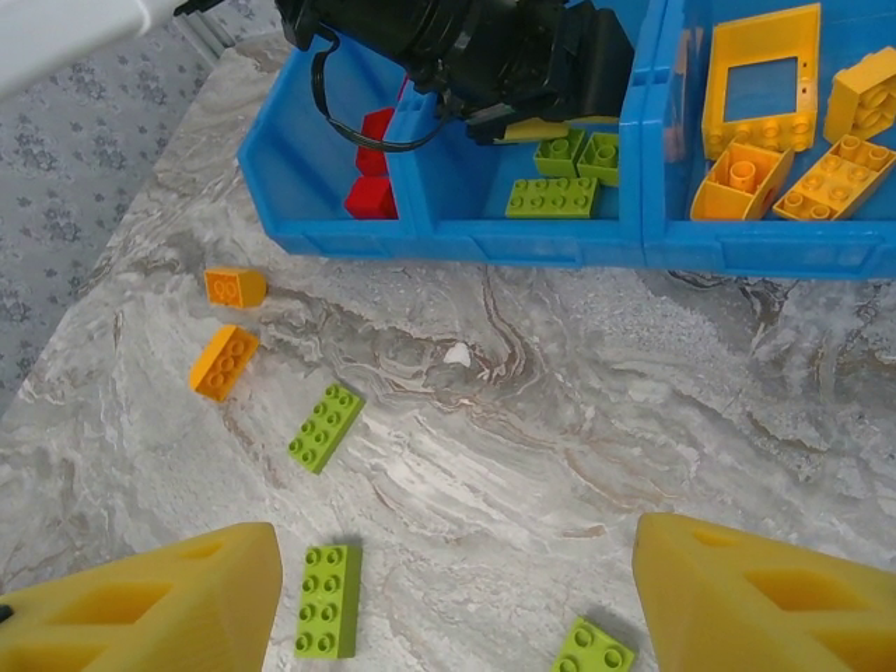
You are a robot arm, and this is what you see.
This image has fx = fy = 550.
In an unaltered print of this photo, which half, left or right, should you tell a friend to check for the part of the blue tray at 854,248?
right

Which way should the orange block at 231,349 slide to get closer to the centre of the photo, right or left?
right

